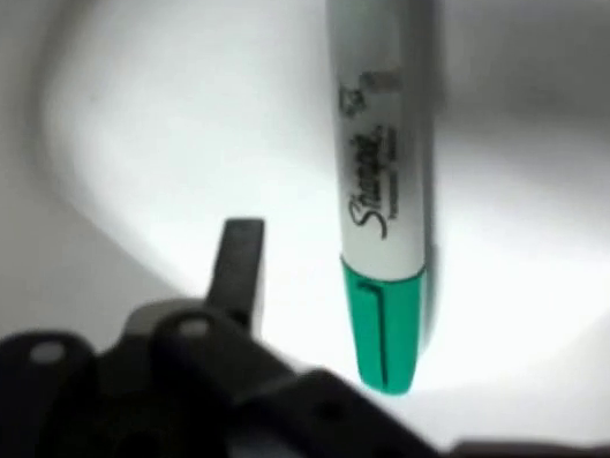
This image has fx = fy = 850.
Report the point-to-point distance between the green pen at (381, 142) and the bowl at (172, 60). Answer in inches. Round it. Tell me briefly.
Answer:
Just about 2 inches.
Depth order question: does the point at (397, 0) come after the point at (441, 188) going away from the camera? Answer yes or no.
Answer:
No.
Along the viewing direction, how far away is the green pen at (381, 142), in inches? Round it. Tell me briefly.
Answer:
Roughly 7 inches from the viewpoint.
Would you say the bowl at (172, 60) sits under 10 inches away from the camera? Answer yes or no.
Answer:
Yes.
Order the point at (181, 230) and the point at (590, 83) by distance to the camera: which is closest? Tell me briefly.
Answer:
The closer one is the point at (590, 83).
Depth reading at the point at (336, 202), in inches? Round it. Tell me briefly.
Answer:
I'd estimate 9 inches.
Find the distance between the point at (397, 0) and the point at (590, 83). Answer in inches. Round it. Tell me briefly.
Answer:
That's roughly 2 inches.
